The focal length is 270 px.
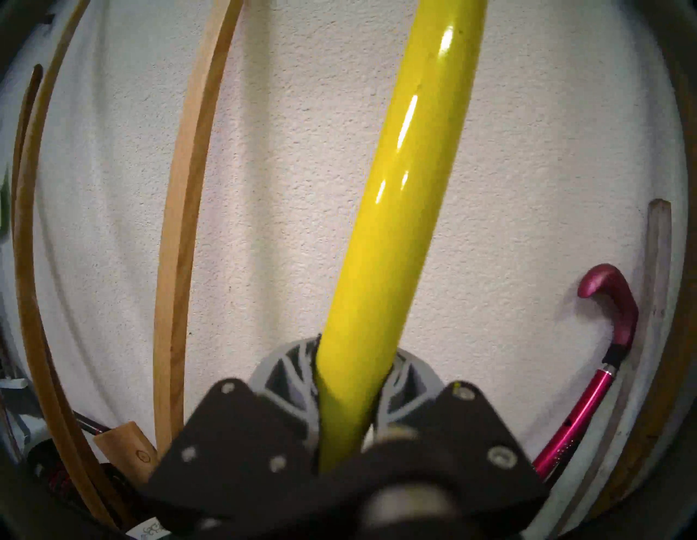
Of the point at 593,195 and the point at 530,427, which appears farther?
the point at 530,427

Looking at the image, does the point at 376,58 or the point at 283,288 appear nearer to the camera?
the point at 376,58

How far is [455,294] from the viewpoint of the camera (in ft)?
0.791

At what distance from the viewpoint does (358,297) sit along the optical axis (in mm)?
88

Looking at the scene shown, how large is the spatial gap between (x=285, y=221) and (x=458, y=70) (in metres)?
0.203

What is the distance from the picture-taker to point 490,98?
20.3cm

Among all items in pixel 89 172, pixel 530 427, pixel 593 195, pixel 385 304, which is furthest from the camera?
pixel 89 172

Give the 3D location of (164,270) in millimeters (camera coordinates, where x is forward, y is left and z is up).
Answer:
(205, 149, -5)

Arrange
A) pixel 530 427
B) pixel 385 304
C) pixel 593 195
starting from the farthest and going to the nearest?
pixel 530 427, pixel 593 195, pixel 385 304

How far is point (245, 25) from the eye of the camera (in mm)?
221

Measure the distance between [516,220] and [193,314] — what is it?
1.171 ft

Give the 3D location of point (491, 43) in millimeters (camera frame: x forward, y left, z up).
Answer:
(191, -127, 193)

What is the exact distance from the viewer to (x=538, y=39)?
0.592 ft

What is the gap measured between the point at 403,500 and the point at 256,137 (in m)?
0.279

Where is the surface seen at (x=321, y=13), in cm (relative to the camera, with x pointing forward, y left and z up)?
(20.4, 2.1, 22.6)

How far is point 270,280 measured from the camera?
0.896 ft

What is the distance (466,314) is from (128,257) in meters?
0.395

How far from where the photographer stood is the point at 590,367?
22.8 cm

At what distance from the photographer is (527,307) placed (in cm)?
23.0

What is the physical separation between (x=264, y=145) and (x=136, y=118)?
17.2 centimetres

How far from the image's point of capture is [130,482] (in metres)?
0.381

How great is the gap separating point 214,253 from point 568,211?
0.348 m

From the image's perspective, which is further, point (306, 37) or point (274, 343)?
point (274, 343)
